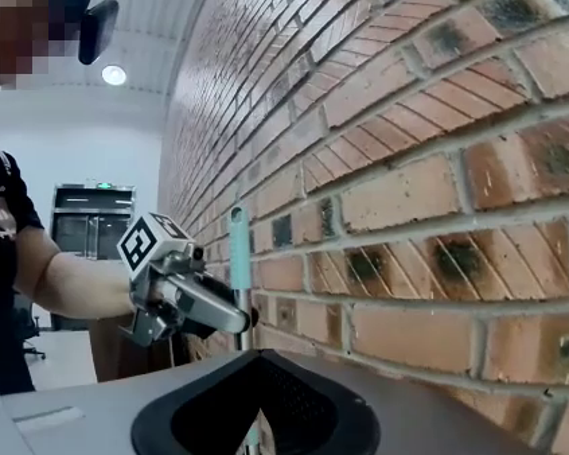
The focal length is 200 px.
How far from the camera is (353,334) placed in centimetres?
18.7

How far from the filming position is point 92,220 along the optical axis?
3.268m

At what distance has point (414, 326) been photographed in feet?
0.464

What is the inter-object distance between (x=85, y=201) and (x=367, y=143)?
527.2cm

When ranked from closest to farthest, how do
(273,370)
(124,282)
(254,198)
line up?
(273,370)
(124,282)
(254,198)

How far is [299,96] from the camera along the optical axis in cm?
28.1

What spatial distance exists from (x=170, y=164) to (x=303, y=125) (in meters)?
1.901

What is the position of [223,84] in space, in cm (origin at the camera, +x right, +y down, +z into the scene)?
(-18.4, -47.1, 58.2)

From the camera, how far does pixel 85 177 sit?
319.8cm

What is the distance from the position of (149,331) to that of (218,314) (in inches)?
4.41

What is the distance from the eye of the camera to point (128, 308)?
22.9 cm

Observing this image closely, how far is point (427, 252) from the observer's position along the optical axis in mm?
143

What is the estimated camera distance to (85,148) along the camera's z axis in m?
3.232

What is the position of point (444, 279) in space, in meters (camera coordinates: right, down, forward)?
(0.120, 0.035, 0.130)

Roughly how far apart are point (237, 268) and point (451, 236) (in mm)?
202

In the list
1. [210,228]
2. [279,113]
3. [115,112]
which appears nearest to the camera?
[279,113]

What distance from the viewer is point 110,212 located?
11.543 feet

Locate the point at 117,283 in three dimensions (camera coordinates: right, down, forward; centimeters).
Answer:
(-24.3, 7.7, 23.3)

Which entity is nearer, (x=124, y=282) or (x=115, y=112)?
(x=124, y=282)

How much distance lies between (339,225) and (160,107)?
6136 millimetres

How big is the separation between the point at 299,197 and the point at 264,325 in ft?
0.711

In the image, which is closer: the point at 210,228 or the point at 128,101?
the point at 210,228

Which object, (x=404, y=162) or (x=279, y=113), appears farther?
(x=279, y=113)
